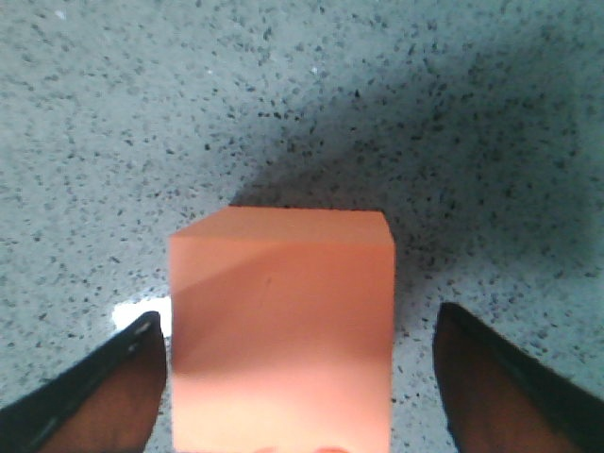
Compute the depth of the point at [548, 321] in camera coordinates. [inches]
Around 6.9 in
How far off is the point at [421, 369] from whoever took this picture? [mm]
Around 182 mm
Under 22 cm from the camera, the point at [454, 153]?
Yep
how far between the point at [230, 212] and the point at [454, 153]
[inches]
Around 3.3 in
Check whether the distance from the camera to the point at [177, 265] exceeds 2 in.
Yep
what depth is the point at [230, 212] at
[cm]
Around 16.4 cm
